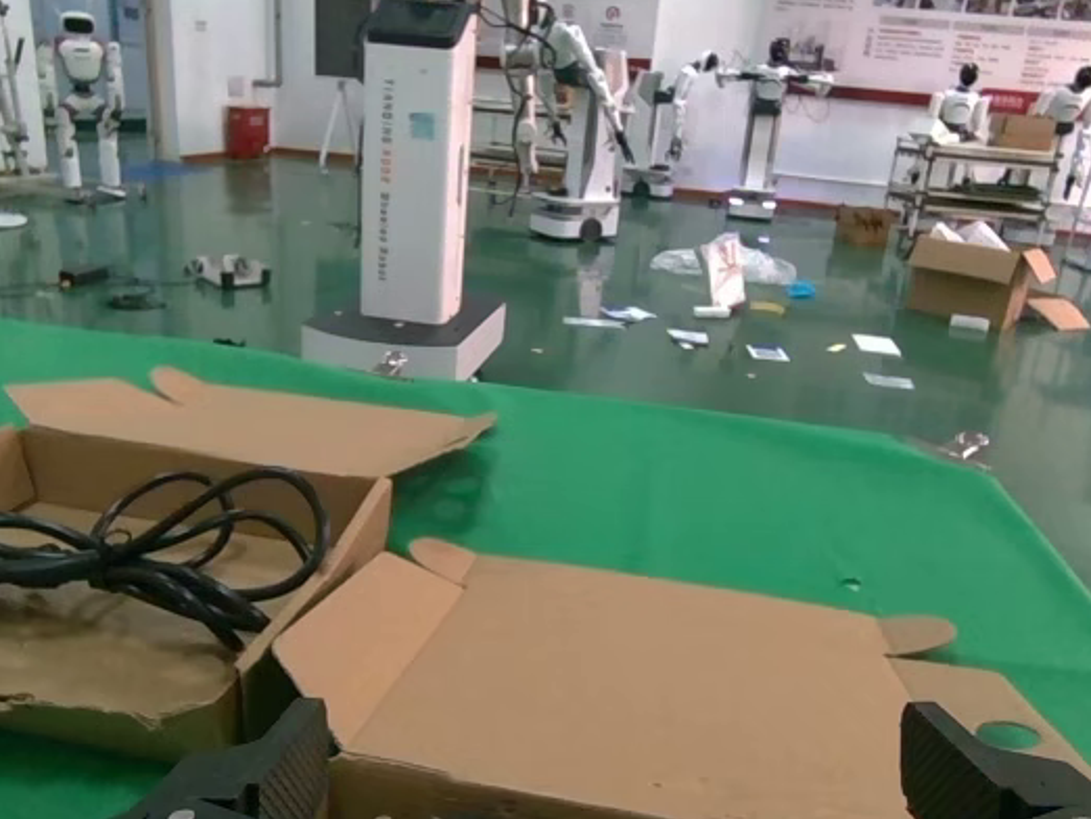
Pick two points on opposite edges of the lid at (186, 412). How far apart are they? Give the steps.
True span ≈ 30.9 cm
Edge pixels: (9, 387), (456, 451)
Apparent span = √((456 - 9)² + (451 - 387)²) = 452 px
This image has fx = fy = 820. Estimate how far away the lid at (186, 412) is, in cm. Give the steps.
Distance from the camera = focal length × true span / apparent span = 820 × 30.9 / 452 = 56.1 cm
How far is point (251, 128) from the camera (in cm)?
692.5
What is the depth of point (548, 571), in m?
0.496
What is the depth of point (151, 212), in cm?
531.3
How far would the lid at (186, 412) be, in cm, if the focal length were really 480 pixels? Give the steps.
Distance from the camera = focal length × true span / apparent span = 480 × 30.9 / 452 = 32.8 cm
